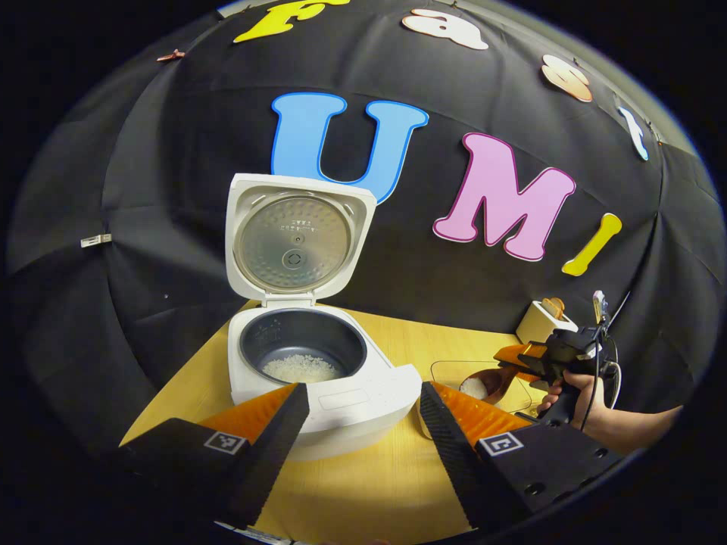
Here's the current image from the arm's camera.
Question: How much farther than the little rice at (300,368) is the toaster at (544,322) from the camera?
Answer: Approximately 20.4 centimeters.

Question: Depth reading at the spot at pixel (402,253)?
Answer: Its depth is about 60.4 centimeters.

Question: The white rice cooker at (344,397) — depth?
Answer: Its depth is about 22.5 centimeters.

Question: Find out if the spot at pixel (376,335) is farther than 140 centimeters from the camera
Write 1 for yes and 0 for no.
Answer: 0

